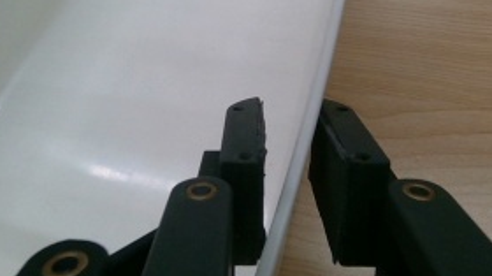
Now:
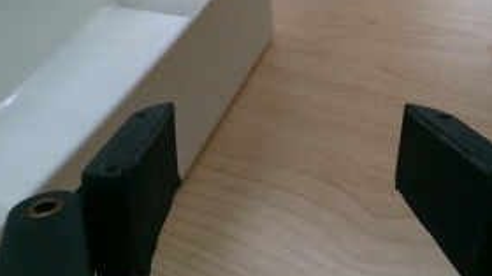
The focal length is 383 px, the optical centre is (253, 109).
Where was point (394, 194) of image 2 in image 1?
[382, 92]
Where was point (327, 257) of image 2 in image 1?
hidden
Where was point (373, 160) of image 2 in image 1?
[356, 63]
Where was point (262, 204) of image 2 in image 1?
hidden
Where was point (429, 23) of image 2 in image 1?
out of view
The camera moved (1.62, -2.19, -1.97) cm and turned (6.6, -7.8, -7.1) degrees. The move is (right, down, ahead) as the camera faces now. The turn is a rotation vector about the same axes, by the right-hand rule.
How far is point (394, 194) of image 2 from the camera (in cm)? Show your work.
In image 1: (382, 92)
Lens distortion: small
Without the rotation = (382, 92) rotated by (-6.6, 7.8, 7.1) degrees = (442, 157)
Parallax in x = 442 - 394 = 48 px
Pixels from centre = 442 - 253 = 189 px
Depth = (focal length × move right - pixels from centre × move ahead) / parallax = (383 × 1.62 - 189 × (-1.97)) / 48 = (620.46 - (-372.33)) / 48 = 992.79 / 48 = 20.7 cm
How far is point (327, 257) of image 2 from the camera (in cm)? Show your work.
In image 1: hidden, so can't triangulate
Estimated depth ≈ 18.6 cm
